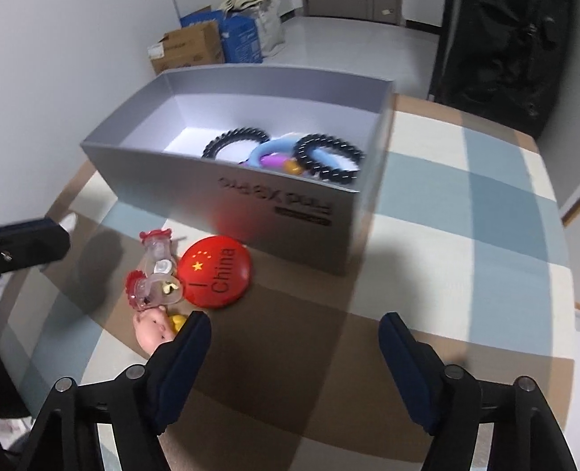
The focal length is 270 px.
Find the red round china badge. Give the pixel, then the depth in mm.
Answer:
(216, 270), 140 mm

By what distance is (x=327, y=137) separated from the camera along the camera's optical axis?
17.8 cm

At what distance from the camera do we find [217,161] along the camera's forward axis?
0.101m

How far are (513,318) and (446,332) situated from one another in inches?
1.79

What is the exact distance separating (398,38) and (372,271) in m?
2.040

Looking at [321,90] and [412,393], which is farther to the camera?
[321,90]

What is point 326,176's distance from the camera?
0.150m

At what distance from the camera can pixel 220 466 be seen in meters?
0.089

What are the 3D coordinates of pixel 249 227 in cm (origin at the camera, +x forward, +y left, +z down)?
(13.3, 2.0, -0.4)

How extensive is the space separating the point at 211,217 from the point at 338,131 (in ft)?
0.335

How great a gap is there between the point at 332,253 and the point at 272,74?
4.87 inches

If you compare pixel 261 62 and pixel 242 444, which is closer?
pixel 242 444

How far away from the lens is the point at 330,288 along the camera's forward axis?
134mm

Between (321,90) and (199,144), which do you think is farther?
(199,144)

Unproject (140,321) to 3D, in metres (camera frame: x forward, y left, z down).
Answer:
(0.113, 0.072, 0.040)

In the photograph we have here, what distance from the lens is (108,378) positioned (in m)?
0.115

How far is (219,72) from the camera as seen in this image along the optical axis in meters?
0.170

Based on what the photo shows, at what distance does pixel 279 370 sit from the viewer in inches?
4.51
